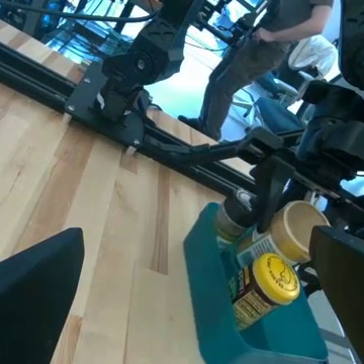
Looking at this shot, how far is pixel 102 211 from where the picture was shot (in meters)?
0.40

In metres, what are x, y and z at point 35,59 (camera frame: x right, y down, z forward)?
(-0.248, -0.206, 0.546)

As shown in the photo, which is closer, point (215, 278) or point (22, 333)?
point (22, 333)

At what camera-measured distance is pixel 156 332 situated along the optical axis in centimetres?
32.4

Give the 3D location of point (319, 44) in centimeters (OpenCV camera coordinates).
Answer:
(126.9, -128.1, 306.5)

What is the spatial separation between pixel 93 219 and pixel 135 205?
73 mm

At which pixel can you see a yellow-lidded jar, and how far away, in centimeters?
(267, 280), 30.5 centimeters

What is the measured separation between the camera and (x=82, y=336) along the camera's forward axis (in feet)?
0.92

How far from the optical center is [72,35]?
2275 millimetres

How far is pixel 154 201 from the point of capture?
1.533 feet

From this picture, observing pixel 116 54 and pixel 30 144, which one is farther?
pixel 116 54

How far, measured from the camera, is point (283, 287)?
30.5 centimetres

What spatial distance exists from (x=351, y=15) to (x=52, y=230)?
0.40m

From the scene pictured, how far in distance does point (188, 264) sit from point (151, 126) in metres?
0.26

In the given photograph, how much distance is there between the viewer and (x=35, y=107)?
1.515 feet

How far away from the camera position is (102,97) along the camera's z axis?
489 millimetres

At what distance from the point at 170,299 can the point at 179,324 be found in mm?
29

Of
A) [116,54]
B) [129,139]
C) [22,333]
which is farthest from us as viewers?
[129,139]
